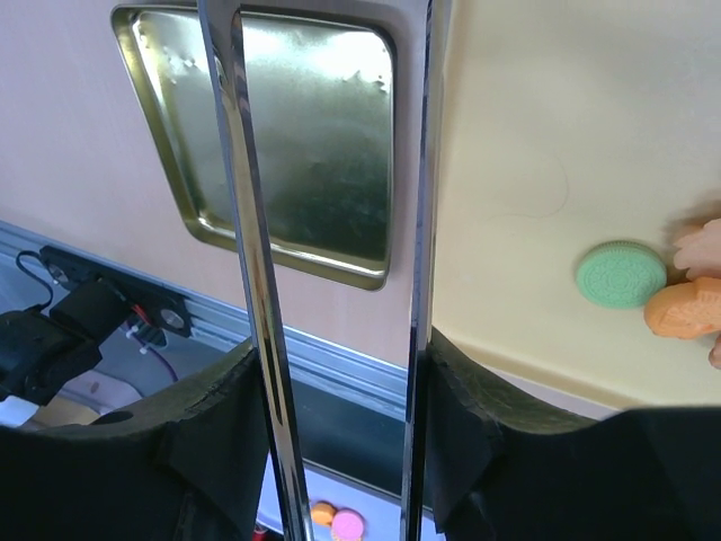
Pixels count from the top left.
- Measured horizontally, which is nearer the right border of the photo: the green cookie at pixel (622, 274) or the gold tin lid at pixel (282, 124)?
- The green cookie
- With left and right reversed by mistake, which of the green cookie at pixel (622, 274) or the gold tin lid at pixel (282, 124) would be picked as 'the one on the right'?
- The gold tin lid
